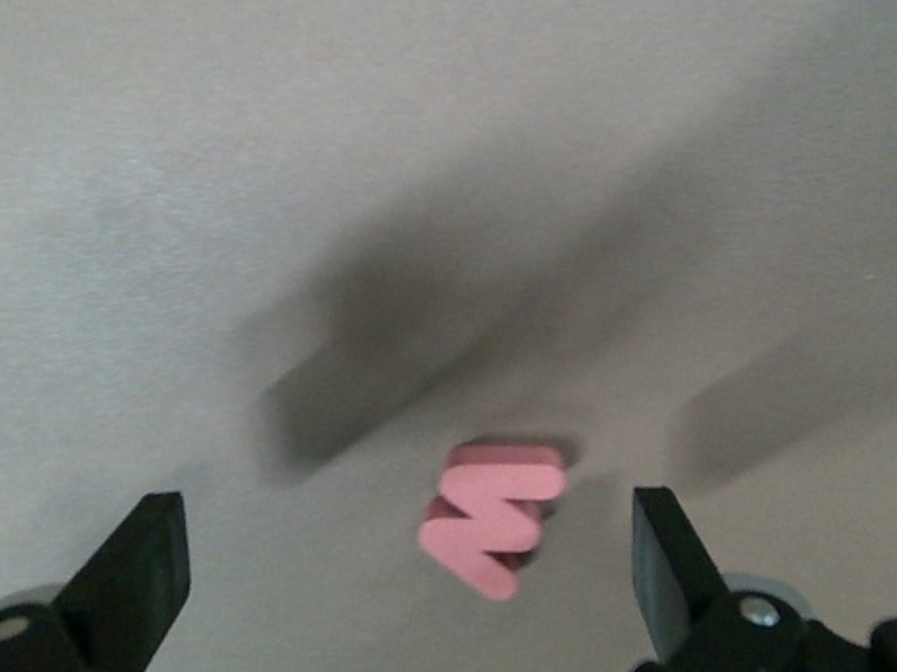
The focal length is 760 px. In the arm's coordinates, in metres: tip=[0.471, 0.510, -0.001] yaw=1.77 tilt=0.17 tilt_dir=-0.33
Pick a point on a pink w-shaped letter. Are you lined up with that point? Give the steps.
Pink w-shaped letter: at (481, 524)
Going straight down, the gripper lands at: (415, 487)
Error right in the image ≈ 0.016 m
Error up in the image ≈ -0.002 m
Image right, in the arm's axes = (cos(yaw), sin(yaw)) = (cos(1.77), sin(1.77)) = (-0.198, 0.980)
Image up, in the arm's axes = (-sin(yaw), cos(yaw)) = (-0.980, -0.198)
Move = error right * image right + error up * image up = 0.016 * (-0.198, 0.980) + (-0.002) * (-0.980, -0.198) = (-0.001, 0.016) m
New position = tip + move = (0.471, 0.510) + (-0.001, 0.016) = (0.470, 0.526) m
Length of the move = sqrt((-0.001)^2 + 0.016^2) = 0.016 m
Lined up (within 0.02 m)? 0.016 < 0.02, so yes
